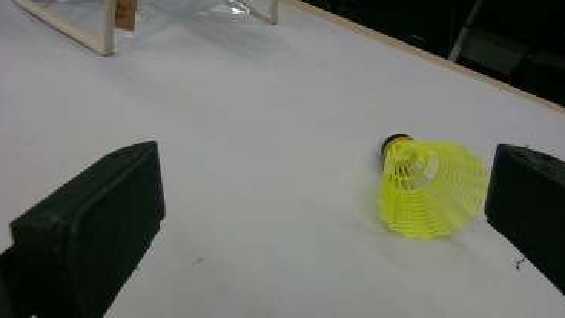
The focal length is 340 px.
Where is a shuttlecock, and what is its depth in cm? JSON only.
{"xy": [429, 188], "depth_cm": 22.5}
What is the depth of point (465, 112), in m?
0.34
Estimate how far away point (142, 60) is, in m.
0.32
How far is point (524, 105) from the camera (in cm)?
36.7
